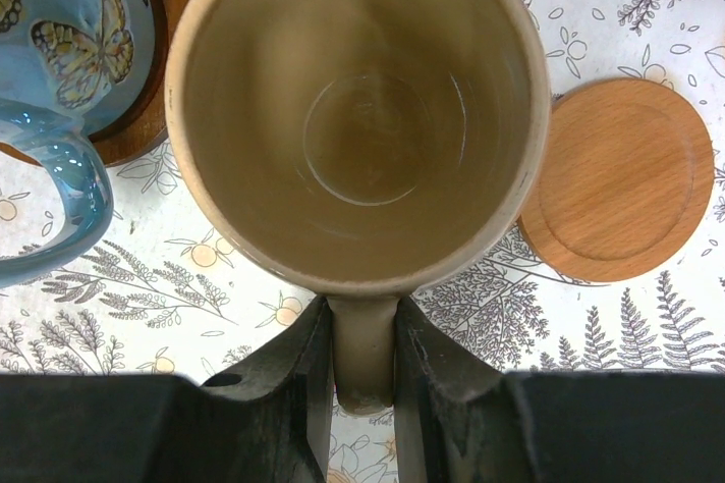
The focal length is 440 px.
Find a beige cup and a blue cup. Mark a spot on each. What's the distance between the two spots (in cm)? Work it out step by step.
Beige cup: at (359, 101), depth ≈ 16.2 cm
Blue cup: at (42, 57), depth ≈ 11.3 cm
Gap across the image ≈ 8.2 cm
Depth gap = 16.2 − 11.3 = 4.9 cm
Distance = √(gap across the image² + depth gap²) = √(8.2² + 4.9²) = 9.6 cm
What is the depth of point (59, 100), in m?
0.130
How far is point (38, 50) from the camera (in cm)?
11.1
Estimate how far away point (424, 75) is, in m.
0.147
